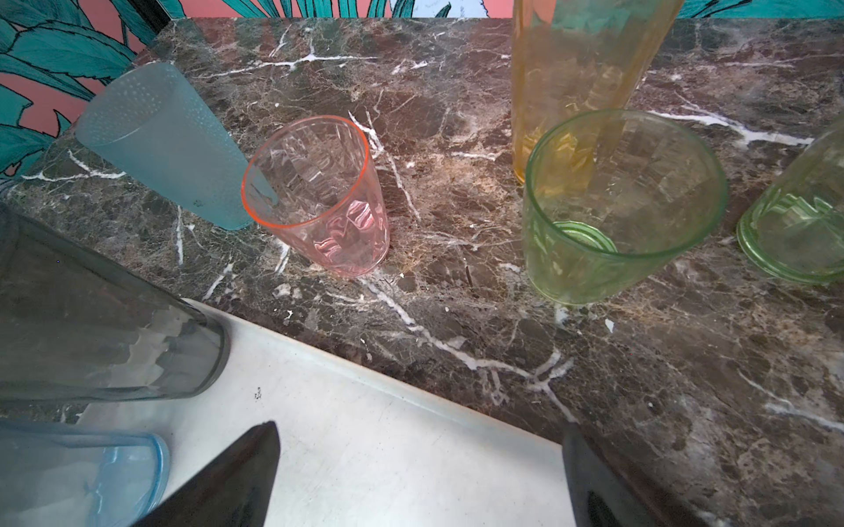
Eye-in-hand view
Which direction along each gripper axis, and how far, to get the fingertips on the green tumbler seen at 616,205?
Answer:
right 13.5 cm; up 3.6 cm; forward 13.2 cm
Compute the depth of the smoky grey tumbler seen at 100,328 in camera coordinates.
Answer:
15.2 cm
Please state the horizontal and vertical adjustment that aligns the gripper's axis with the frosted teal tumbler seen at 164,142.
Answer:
left 17.4 cm; up 7.1 cm
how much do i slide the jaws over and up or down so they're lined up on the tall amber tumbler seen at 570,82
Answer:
right 8.6 cm; up 10.1 cm
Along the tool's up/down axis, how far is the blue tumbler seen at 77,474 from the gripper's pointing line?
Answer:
down 7.8 cm
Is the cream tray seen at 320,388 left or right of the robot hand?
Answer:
left
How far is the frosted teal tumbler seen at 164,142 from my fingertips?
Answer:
24.8 cm
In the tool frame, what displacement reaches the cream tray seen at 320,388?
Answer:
left 6.9 cm; down 7.9 cm; forward 9.6 cm
